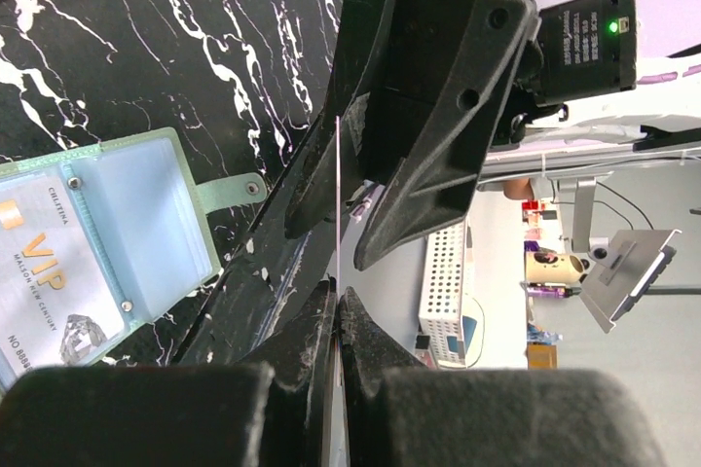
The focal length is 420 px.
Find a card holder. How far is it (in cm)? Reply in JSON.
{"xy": [75, 247], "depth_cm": 20.2}
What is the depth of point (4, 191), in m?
0.177
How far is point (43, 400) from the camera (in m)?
0.032
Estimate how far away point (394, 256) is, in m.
0.745
